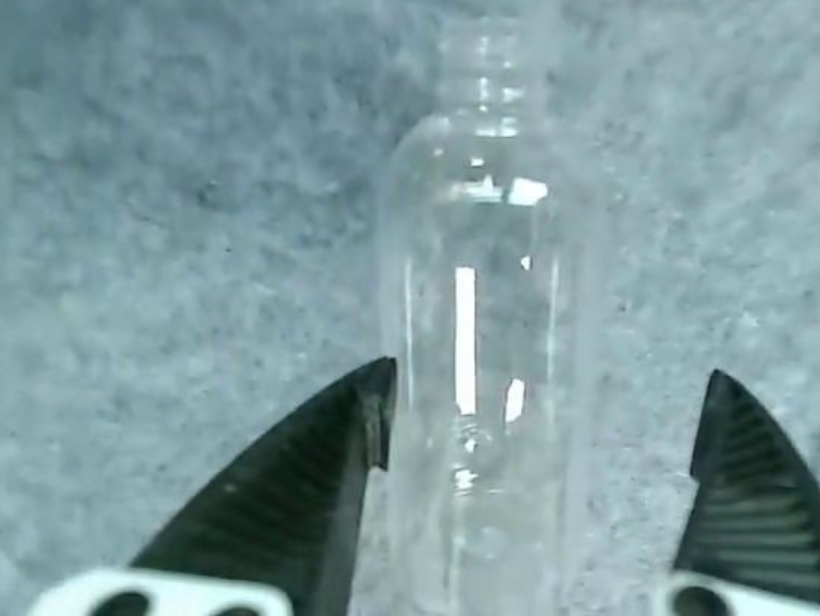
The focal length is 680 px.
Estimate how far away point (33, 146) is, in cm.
13.5
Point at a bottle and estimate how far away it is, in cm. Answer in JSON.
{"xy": [487, 209], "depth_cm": 14.3}
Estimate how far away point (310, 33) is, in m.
0.131
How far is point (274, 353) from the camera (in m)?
0.152
